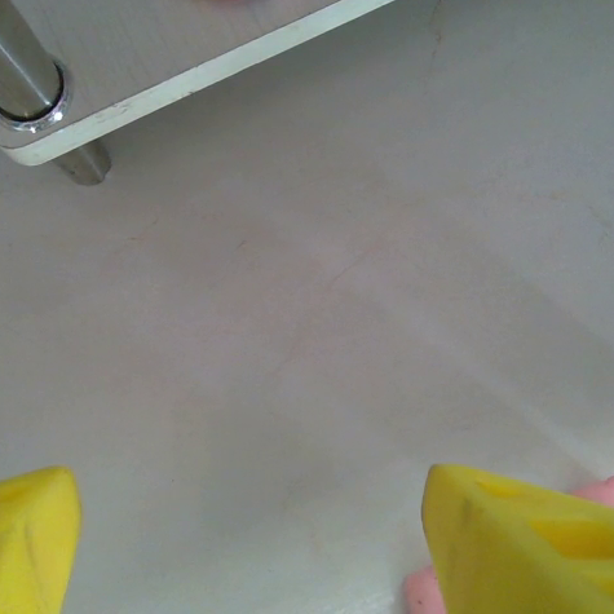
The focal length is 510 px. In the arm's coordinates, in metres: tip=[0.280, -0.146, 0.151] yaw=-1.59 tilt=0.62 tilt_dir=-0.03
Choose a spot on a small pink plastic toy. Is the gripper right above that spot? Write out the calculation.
Small pink plastic toy: pixel (612, 490)
Spot straight below the gripper: (248, 434)
Offset right in the picture ≈ 0.151 m
Offset up in the picture ≈ -0.024 m
Picture right, in the arm's axes = (cos(yaw), sin(yaw)) = (cos(-1.59), sin(-1.59)) = (-0.019, -1.000)
Picture up, in the arm's axes = (-sin(yaw), cos(yaw)) = (1.000, -0.019)
Move = offset right × picture right + offset up × picture up = 0.151 × (-0.019, -1.000) + (-0.024) × (1.000, -0.019) = (-0.027, -0.151) m
Target = tip + move = (0.280, -0.146) + (-0.027, -0.151) = (0.253, -0.297) m
Distance to move = √((-0.027)² + (-0.151)²) = 0.153 m
Lined up (within 0.02 m)? 0.153 ≥ 0.02, so no
